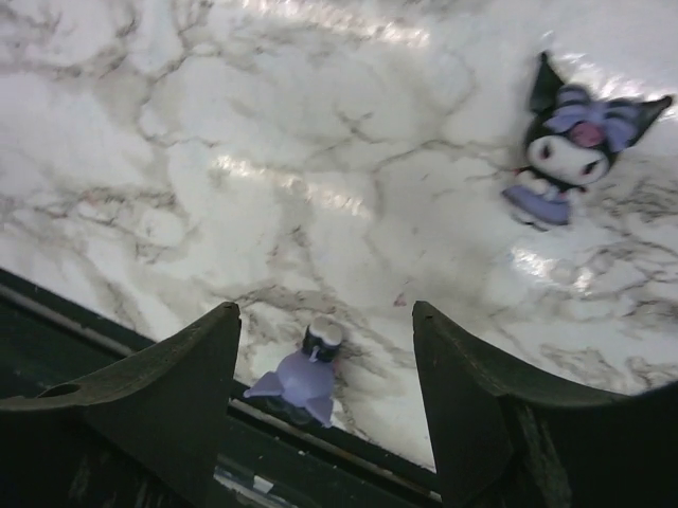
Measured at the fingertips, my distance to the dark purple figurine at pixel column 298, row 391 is 4.3 inches.
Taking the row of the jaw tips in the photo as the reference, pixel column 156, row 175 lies above it.
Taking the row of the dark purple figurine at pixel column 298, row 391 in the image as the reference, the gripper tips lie above it.
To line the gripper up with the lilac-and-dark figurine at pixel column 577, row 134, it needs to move 3.9 inches to the right.
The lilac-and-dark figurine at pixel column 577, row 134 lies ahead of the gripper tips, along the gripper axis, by 2.2 inches.
